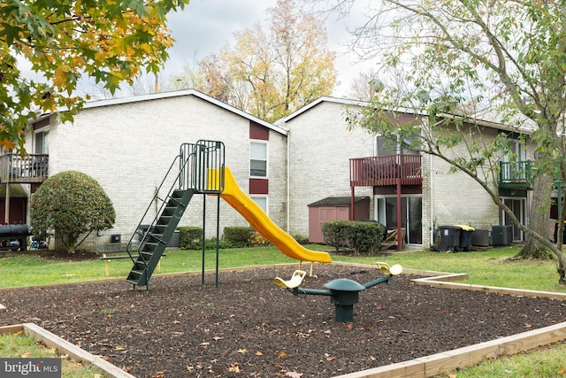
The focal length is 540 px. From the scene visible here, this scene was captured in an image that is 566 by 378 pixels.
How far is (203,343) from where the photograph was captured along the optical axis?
644 cm

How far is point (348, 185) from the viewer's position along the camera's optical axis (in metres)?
24.7

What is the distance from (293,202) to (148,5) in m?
23.3

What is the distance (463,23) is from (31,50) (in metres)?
9.56

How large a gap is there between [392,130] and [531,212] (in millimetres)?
9704

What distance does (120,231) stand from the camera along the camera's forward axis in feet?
71.6

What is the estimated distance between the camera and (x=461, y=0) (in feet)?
35.2

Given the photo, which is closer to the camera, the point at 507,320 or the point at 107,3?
the point at 107,3

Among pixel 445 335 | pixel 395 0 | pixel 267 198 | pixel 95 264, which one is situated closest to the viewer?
pixel 445 335

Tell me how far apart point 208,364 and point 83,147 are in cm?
1738

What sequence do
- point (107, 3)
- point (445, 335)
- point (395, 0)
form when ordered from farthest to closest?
point (395, 0) → point (445, 335) → point (107, 3)

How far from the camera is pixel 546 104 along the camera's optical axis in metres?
9.71

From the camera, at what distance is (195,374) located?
521 cm

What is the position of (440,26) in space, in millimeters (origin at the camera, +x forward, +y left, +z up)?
(11727, -3443, 3549)

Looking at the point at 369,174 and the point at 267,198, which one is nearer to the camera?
the point at 369,174

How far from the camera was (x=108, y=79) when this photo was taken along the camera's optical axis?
4.52 metres

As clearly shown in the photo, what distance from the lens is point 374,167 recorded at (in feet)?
73.7

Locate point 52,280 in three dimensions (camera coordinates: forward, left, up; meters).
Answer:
(12.71, 5.45, -2.15)

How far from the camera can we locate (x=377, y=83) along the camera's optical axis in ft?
31.4

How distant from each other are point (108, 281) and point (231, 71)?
100 ft

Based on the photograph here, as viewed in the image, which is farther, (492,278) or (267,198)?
(267,198)

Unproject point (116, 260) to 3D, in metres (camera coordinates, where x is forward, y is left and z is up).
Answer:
(18.19, 5.64, -2.42)

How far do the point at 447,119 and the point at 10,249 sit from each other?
59.3 ft
